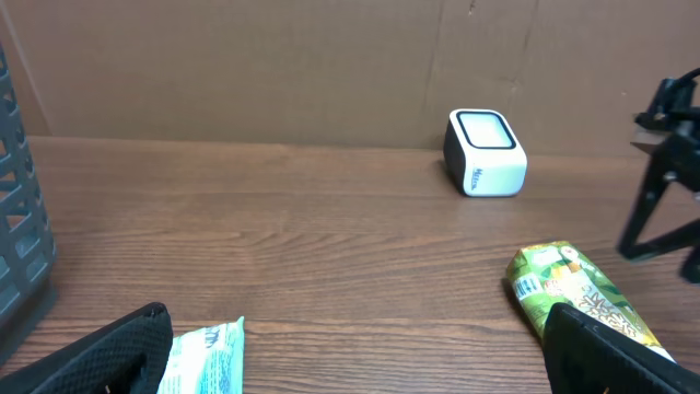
Query: If the camera image were accidentally flipped horizontally once, which side of the gripper would the green packet seen at <552, 274> be on, left or right?
Result: left
Query: To tow the barcode seen at <526, 286> closer to the centre of the photo, which side of it should the rope be tied to, left or right?
Result: left
Query: Would shoving the barcode seen at <526, 286> leftward bring it closer to the middle of the picture?
Result: yes
